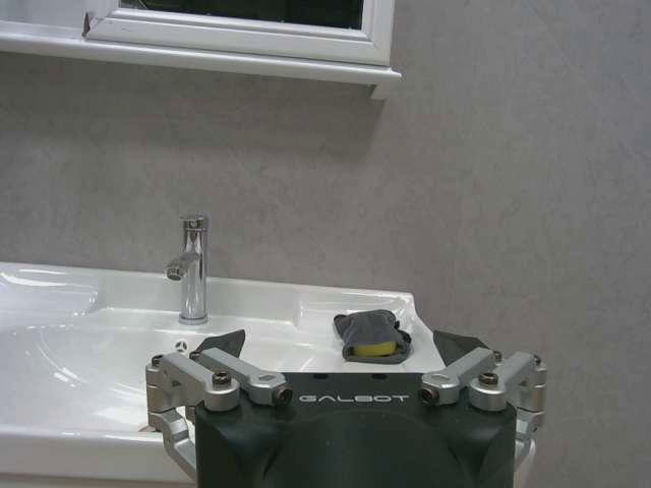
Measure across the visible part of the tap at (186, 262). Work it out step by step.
Real size ≈ 19.1 cm
Edges: (185, 323), (187, 216)
Apparent size = √((187 − 185)² + (323 − 216)²) = 107 px
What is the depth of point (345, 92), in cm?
74.2
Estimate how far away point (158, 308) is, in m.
0.750
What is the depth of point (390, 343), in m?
0.593
